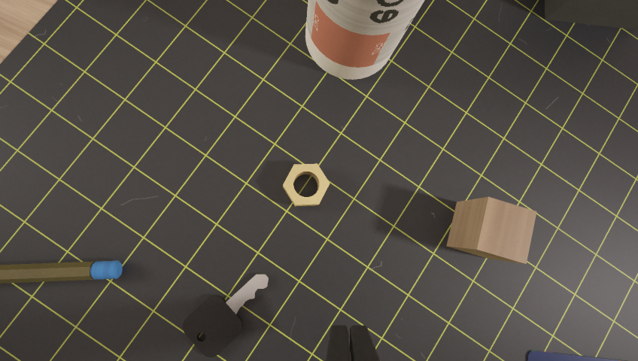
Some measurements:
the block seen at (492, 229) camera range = 6in.
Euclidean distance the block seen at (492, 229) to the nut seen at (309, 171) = 3in.
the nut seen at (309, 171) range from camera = 7in.
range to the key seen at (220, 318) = 7in.
